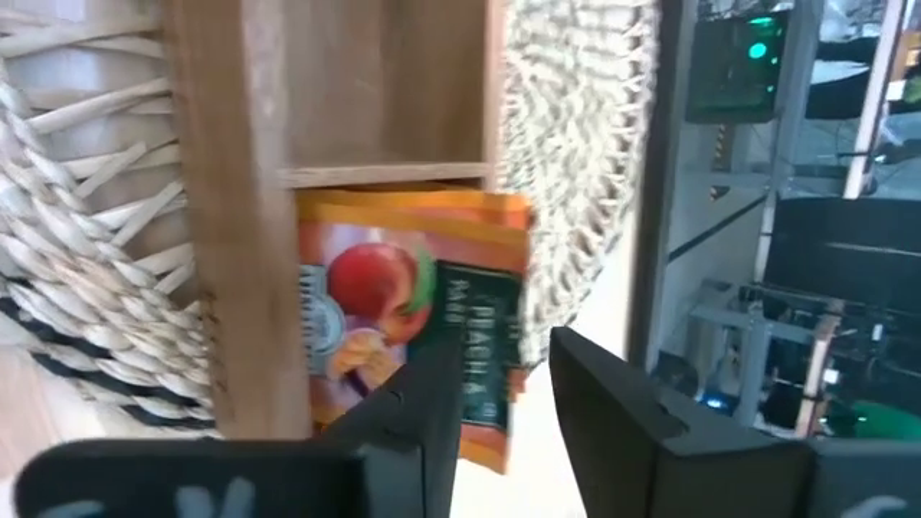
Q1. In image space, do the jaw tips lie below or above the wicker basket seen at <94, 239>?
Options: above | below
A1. below

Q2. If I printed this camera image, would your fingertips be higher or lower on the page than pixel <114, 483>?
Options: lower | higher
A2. higher

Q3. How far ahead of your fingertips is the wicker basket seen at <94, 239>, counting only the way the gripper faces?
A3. 15 millimetres

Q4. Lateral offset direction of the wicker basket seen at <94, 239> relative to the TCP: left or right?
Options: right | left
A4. left

